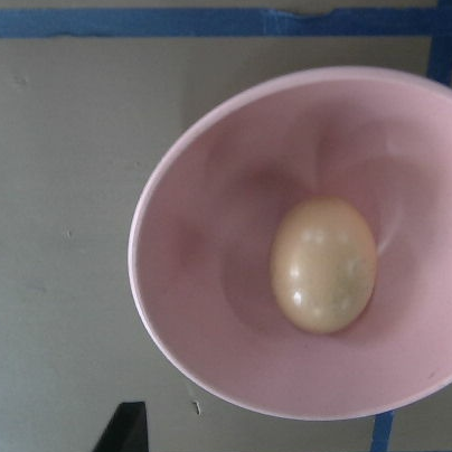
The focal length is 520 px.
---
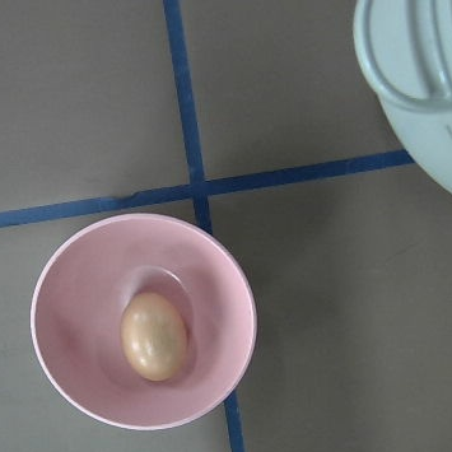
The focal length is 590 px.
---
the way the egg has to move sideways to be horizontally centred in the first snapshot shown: left.
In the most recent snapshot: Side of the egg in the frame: left.
